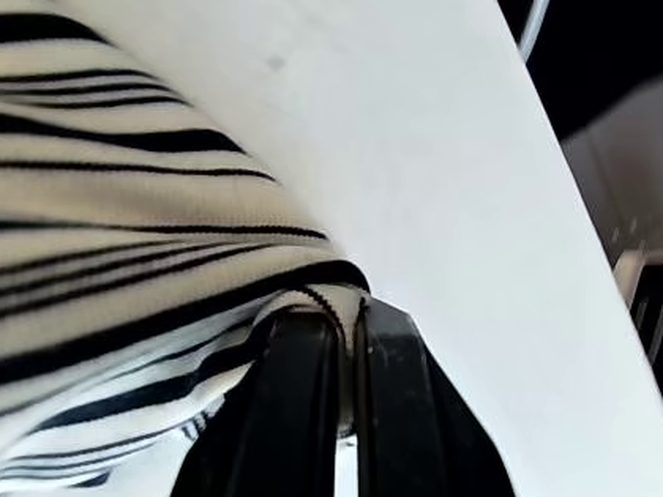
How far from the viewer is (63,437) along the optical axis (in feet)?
0.285

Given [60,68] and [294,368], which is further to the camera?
[60,68]

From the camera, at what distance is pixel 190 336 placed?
0.085m

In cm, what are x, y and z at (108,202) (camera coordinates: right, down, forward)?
(-3.8, -0.7, 8.5)

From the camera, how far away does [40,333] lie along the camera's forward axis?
0.075 meters

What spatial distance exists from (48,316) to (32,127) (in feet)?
0.110

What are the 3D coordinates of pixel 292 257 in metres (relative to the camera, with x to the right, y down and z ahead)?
(-0.008, 0.002, 0.096)

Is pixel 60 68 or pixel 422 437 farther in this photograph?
pixel 60 68

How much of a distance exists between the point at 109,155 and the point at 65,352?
0.116ft

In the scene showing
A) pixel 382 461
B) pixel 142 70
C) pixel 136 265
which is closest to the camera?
pixel 382 461

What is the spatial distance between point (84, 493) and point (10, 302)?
0.181 feet

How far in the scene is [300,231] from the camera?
4.38 inches

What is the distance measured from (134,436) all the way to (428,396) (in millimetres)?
62

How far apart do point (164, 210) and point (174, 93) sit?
0.037 meters

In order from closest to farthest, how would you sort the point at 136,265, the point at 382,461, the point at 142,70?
the point at 382,461, the point at 136,265, the point at 142,70

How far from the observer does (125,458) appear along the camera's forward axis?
0.099 metres

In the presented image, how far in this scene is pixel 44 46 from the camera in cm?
9.5

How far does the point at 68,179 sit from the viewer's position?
8.4cm

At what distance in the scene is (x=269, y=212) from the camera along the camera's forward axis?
0.341ft

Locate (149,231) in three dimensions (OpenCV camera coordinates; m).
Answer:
(-0.032, -0.003, 0.086)

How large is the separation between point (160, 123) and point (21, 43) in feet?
0.085

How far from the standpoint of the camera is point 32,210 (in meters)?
0.080
